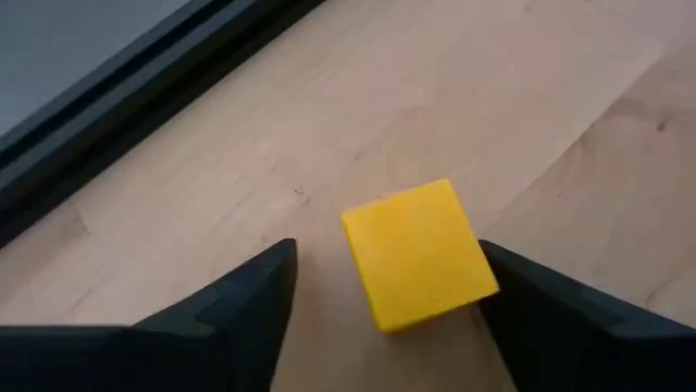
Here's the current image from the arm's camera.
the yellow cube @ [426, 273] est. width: 0.028 meters
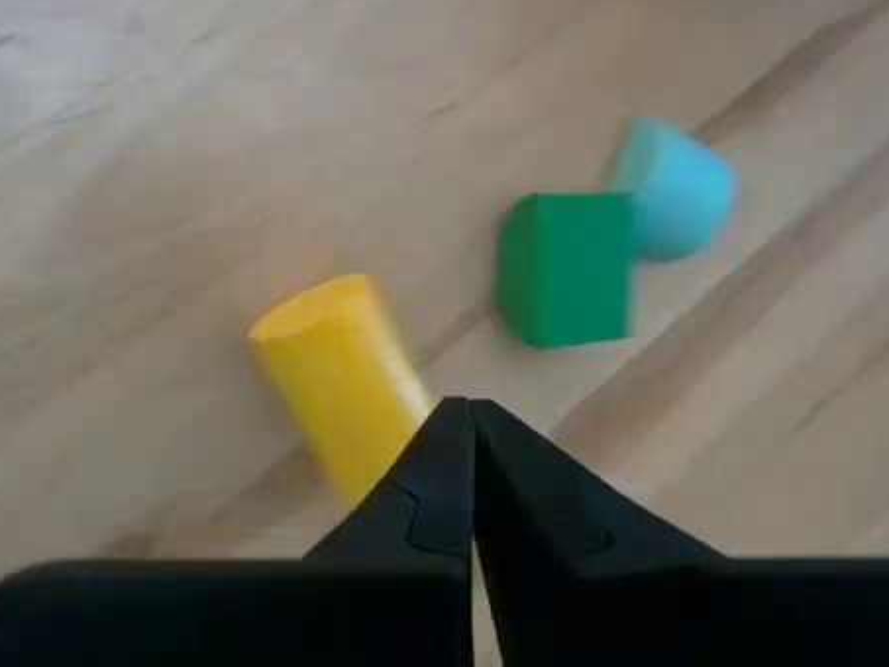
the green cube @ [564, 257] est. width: 0.034 meters
